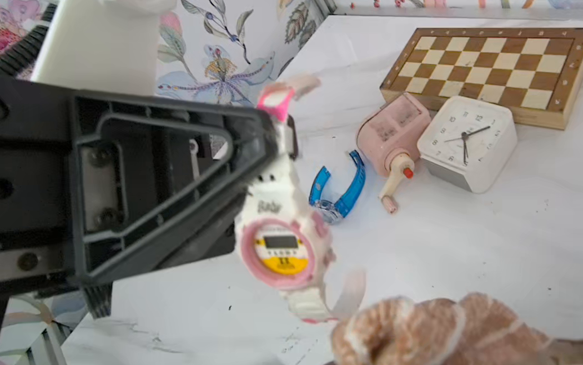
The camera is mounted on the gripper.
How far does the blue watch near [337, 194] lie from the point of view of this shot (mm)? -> ~489 millimetres
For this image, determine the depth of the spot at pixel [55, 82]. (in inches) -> ~6.3 inches
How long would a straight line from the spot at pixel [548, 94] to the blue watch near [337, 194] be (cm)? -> ~27.3 centimetres
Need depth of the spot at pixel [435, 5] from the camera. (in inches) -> ~24.4 inches
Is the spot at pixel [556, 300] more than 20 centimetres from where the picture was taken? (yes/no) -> yes
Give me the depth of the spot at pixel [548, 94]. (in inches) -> ~13.8 inches
